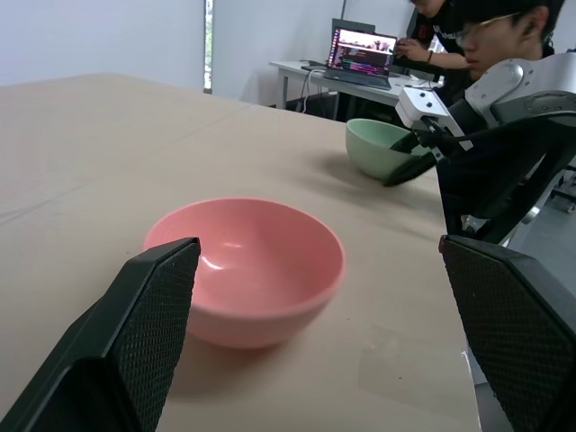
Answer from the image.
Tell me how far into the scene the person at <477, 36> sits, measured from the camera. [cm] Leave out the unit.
81.8
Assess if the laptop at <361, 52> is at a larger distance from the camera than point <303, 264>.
yes
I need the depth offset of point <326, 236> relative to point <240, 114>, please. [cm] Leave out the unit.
-43.6
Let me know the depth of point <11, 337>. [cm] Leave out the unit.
20.5
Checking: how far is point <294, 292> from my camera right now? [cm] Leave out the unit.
25.8
